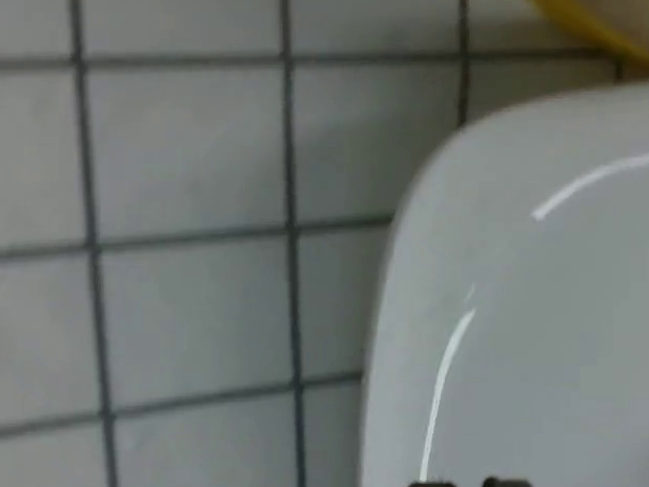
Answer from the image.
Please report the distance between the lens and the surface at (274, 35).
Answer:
About 23.3 cm from the camera.
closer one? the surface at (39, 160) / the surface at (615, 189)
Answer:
The surface at (39, 160) is closest.
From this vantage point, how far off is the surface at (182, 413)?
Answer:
It's 24.2 cm away.
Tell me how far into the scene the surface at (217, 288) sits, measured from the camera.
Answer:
It's 23.9 cm away.
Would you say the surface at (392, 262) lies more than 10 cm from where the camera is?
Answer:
yes
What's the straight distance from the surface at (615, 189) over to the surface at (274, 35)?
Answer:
Best guess: 10.3 cm.
